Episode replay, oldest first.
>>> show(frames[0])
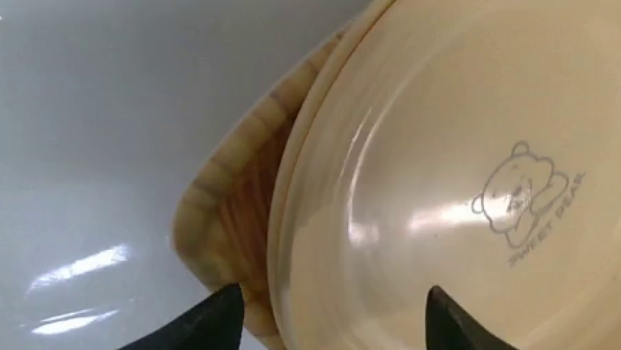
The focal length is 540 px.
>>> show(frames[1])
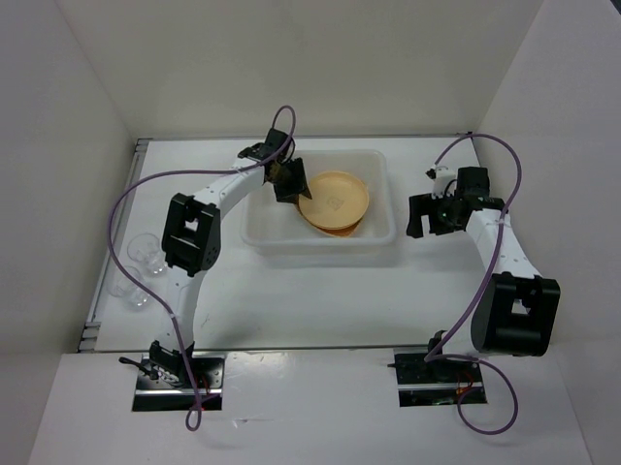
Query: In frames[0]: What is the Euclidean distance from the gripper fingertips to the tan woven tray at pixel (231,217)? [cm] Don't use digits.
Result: Three centimetres.
